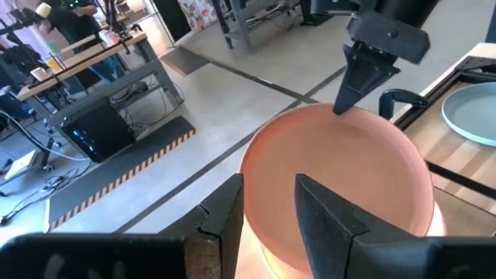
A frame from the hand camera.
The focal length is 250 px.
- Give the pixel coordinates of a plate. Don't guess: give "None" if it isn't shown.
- (x=340, y=178)
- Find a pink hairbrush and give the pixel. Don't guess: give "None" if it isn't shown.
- None
